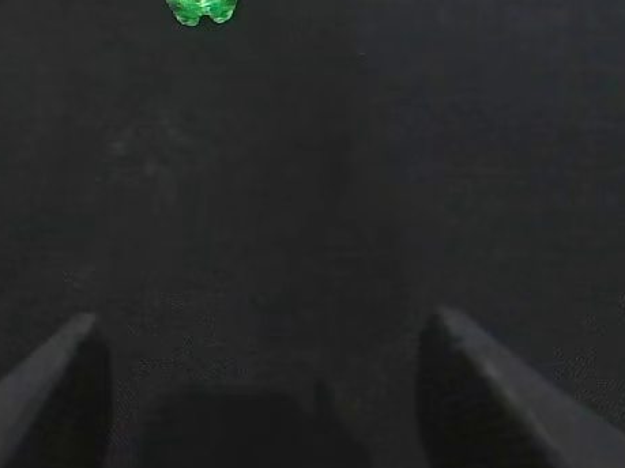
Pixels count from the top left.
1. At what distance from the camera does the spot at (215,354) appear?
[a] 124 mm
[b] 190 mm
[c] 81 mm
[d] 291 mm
[d]
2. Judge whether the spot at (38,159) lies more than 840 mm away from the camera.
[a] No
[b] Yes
[a]
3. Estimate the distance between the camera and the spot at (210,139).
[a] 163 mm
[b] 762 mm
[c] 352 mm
[c]
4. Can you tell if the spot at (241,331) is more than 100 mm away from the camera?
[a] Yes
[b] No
[a]
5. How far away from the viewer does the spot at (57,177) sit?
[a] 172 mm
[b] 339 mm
[b]
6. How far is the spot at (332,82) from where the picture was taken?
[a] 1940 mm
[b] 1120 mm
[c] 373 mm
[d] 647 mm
[c]
